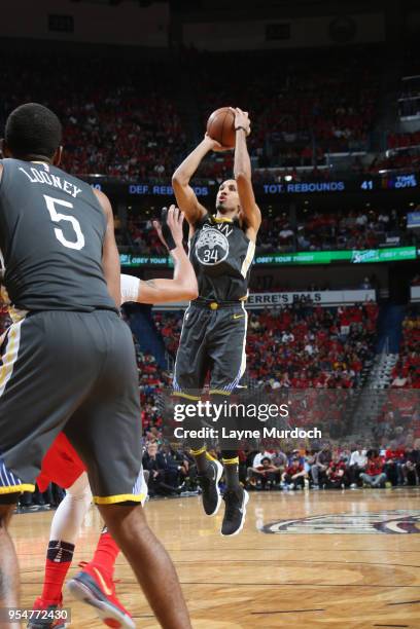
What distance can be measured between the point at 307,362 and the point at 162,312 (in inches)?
255

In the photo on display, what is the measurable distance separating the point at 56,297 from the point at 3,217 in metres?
0.38

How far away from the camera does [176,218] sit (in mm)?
4590

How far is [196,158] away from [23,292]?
12.1ft

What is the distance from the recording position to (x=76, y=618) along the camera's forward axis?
17.8ft

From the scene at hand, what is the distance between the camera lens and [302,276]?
37.6m

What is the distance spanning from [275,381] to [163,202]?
1176 cm

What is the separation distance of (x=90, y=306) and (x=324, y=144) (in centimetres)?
3618

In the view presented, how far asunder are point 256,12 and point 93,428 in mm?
40719

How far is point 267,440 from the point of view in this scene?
2311 centimetres

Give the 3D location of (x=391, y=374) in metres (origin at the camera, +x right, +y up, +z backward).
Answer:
(6.30, -2.09, -29.95)

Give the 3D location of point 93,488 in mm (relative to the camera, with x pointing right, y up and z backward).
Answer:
(-460, -688, -3406)

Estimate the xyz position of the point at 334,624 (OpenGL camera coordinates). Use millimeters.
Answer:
(710, -1776, -4945)

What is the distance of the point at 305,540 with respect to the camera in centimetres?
1004

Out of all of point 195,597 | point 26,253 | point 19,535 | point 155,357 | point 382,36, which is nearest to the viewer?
point 26,253

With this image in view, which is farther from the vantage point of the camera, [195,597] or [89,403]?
[195,597]

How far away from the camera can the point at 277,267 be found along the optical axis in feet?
120

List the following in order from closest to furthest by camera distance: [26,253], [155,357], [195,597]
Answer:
[26,253], [195,597], [155,357]

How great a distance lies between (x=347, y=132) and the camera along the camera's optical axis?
126 ft

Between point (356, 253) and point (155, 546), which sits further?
point (356, 253)

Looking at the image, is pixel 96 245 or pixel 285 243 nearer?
pixel 96 245

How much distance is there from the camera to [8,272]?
3348 millimetres

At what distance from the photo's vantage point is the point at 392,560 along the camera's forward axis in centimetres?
782
